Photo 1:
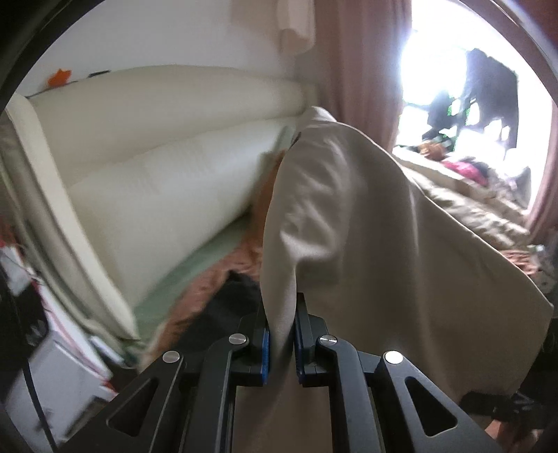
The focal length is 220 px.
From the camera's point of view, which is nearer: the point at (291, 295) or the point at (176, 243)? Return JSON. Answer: {"estimate": "point at (291, 295)"}
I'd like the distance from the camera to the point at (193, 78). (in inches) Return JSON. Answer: {"estimate_in": 19.9}
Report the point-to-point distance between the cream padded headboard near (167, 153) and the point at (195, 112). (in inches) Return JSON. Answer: {"estimate_in": 7.1}
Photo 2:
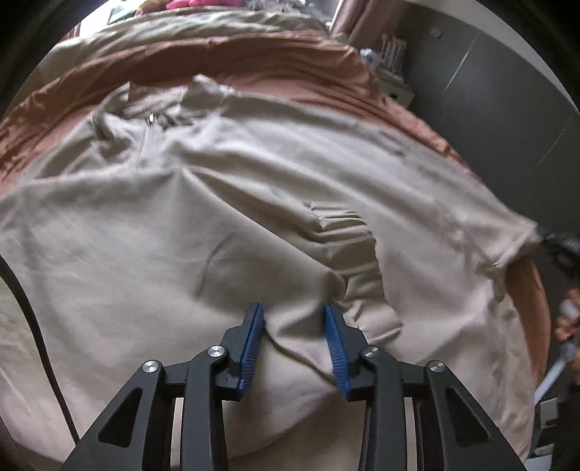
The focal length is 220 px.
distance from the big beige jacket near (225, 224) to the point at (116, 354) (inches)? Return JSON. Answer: {"estimate_in": 4.2}
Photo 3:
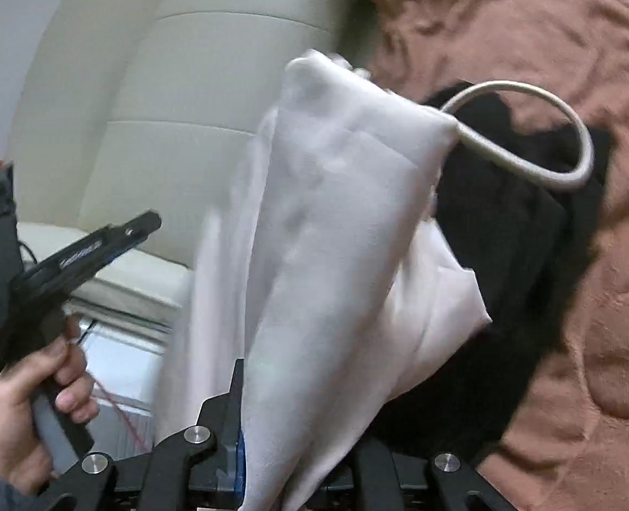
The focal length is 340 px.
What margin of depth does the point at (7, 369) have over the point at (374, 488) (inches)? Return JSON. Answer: {"estimate_in": 3.7}
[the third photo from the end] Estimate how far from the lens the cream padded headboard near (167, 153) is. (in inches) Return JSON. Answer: {"estimate_in": 20.1}
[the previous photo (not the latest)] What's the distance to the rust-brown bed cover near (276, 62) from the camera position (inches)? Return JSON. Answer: {"estimate_in": 13.6}
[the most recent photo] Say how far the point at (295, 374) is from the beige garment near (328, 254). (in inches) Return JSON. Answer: {"estimate_in": 1.0}
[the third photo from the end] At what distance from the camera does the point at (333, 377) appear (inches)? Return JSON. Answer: {"estimate_in": 2.4}
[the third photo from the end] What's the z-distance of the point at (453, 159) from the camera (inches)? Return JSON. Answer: {"estimate_in": 52.1}
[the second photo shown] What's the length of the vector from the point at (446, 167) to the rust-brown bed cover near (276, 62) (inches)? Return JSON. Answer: {"estimate_in": 15.9}
